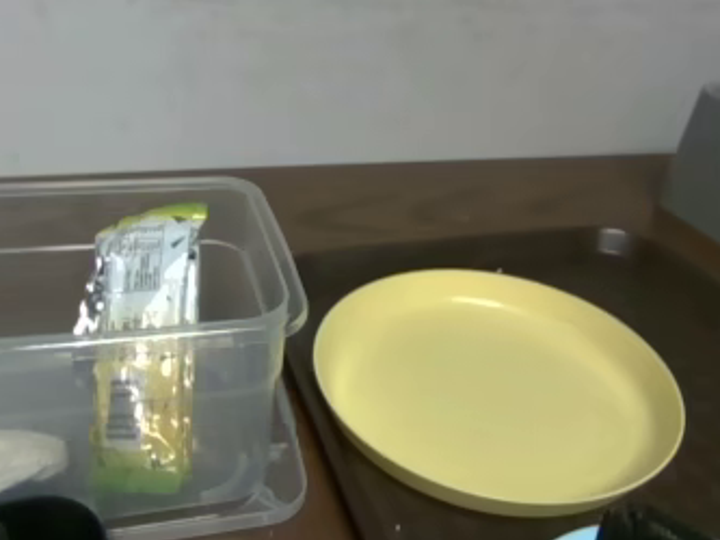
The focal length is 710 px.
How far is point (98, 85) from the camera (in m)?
0.55
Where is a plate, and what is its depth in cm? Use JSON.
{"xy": [504, 398], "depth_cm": 36.5}
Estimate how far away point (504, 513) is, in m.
0.30
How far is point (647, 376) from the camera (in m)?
0.36
